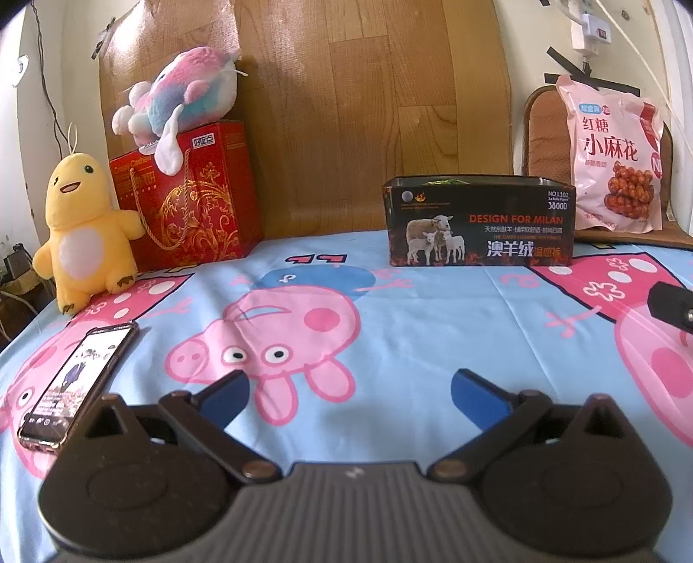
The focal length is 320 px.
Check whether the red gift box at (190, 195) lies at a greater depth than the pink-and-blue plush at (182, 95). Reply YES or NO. YES.
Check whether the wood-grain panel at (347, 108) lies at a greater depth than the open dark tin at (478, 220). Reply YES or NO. YES.
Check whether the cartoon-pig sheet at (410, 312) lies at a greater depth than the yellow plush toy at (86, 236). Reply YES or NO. NO.
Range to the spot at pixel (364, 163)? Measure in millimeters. ~454 mm.
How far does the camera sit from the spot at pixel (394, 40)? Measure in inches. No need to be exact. ~14 in.
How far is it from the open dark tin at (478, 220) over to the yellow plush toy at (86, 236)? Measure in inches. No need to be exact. ~19 in.
